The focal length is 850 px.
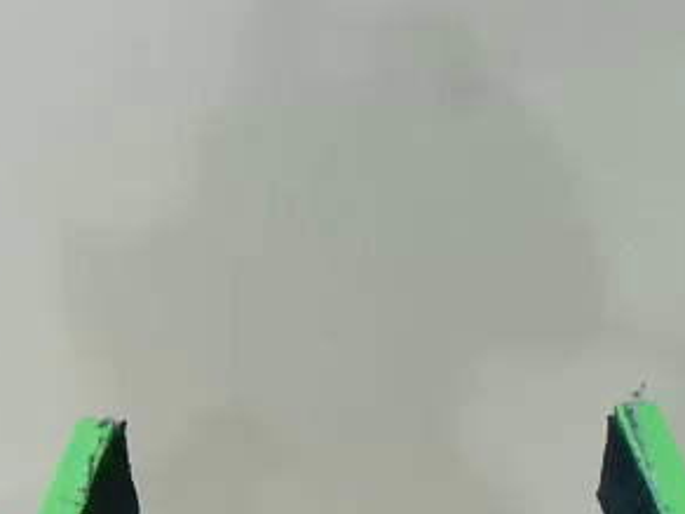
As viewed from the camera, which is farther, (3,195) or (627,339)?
(3,195)

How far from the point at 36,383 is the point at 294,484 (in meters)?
0.088

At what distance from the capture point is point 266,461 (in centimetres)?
24.7

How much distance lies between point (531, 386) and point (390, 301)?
4.7cm

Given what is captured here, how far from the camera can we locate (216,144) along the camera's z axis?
0.831 feet

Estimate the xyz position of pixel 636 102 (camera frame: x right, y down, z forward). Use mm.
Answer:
(87, -45, 237)

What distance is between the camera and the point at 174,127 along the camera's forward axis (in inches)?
10.05

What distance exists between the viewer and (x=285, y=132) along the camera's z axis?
0.823ft

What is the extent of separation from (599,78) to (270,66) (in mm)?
99

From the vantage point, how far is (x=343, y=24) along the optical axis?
0.250m

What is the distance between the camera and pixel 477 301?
241 millimetres

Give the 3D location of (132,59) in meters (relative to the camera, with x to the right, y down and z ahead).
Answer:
(-0.067, -0.061, 0.258)

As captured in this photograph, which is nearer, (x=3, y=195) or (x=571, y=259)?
(x=571, y=259)

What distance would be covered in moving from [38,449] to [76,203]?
0.261 feet

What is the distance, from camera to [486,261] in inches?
9.49

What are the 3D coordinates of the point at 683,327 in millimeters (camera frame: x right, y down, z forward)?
(98, 21, 233)

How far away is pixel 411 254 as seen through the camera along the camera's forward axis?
0.244m

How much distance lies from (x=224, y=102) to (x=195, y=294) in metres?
0.059

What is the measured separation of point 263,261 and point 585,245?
94 mm

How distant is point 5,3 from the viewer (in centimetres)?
26.6
